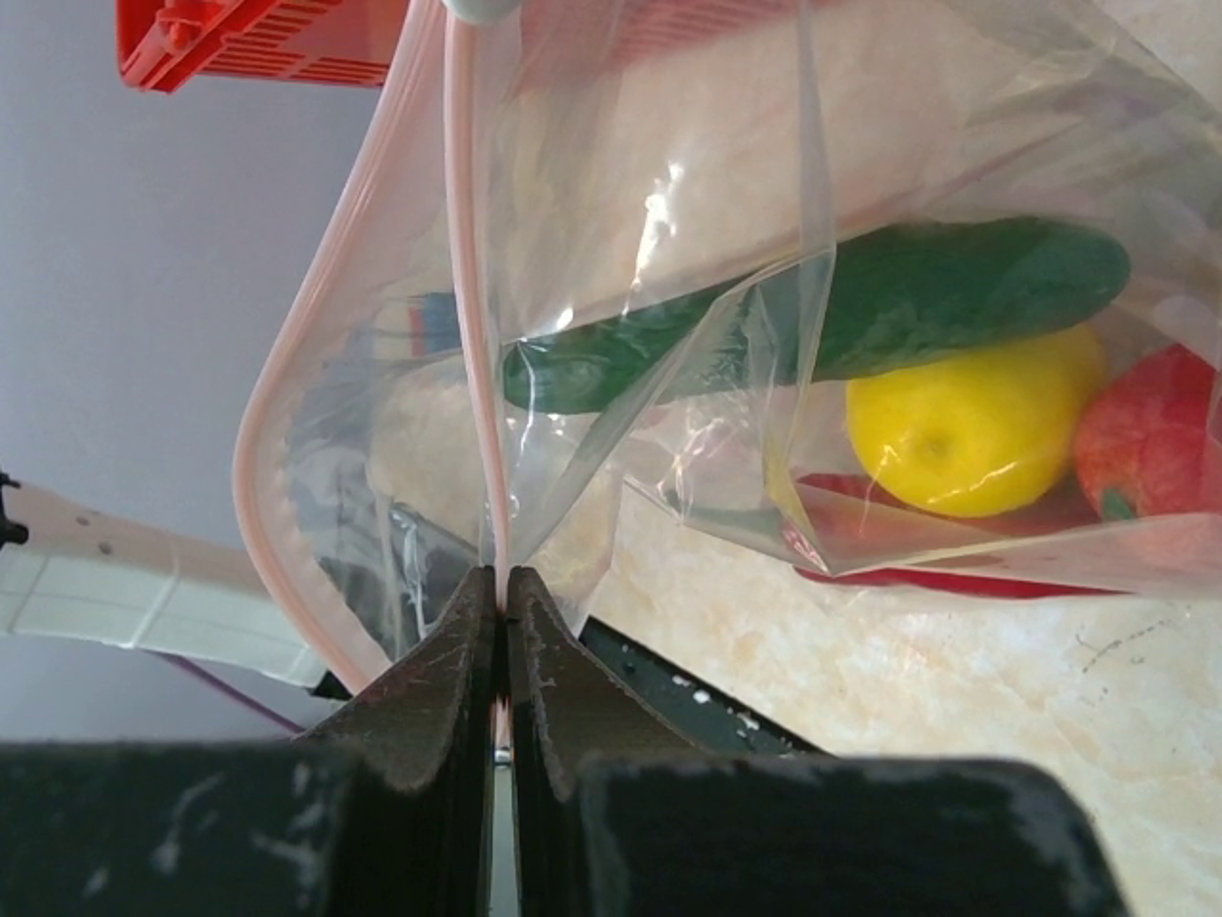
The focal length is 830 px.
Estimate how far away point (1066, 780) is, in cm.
29.6
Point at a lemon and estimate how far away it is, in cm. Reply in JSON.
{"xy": [963, 421], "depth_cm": 24.5}
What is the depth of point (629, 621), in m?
0.492
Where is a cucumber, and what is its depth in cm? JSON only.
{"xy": [946, 287], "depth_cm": 22.9}
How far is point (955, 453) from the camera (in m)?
0.249
